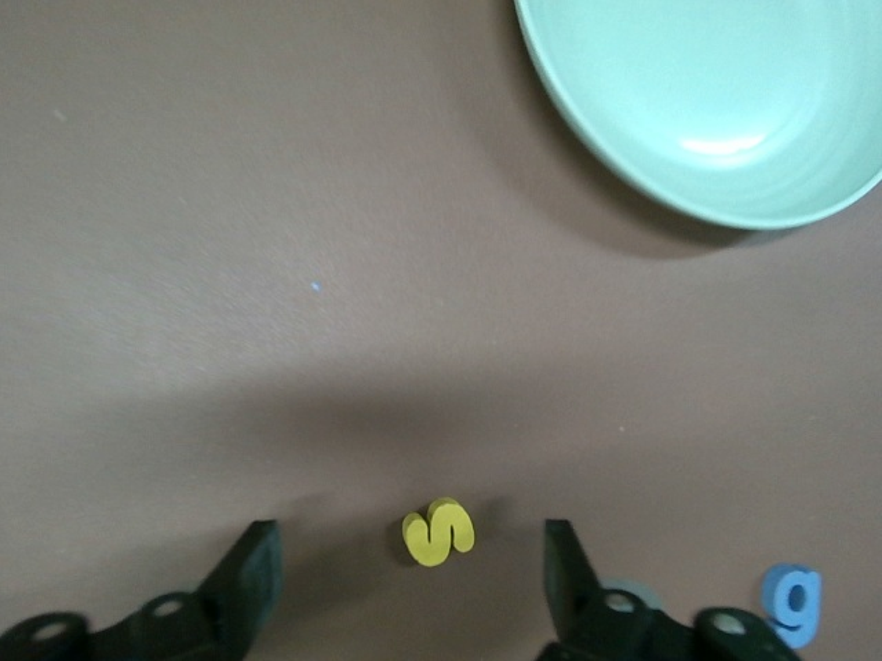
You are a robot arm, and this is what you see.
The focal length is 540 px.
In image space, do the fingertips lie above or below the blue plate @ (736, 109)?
below
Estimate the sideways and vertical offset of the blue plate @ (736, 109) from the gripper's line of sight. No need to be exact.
0.14 meters right, 0.16 meters up
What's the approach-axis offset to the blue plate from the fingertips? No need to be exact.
approx. 0.09 meters
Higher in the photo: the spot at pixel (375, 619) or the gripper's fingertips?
the gripper's fingertips
